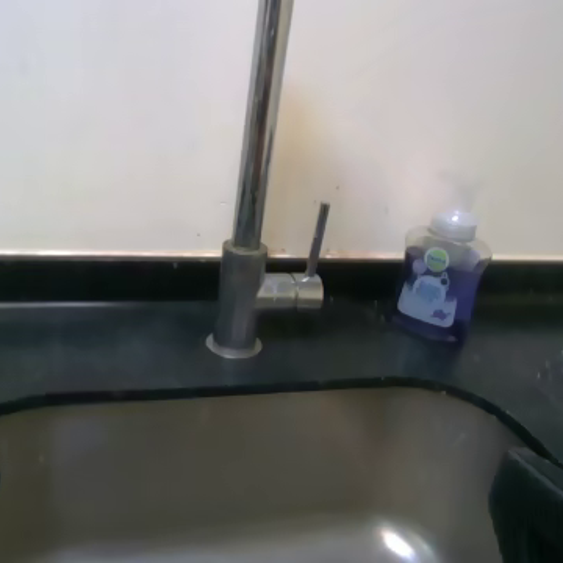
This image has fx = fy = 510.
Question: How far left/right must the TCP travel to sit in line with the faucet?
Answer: Right 3 millimetres.

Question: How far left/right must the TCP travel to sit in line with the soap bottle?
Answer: Right 189 millimetres.

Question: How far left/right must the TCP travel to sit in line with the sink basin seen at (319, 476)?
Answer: Right 62 millimetres.

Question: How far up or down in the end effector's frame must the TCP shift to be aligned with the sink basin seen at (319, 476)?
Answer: Down 285 millimetres.

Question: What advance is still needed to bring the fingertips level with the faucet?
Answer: 292 millimetres.

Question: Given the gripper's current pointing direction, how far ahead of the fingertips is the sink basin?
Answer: 244 millimetres.

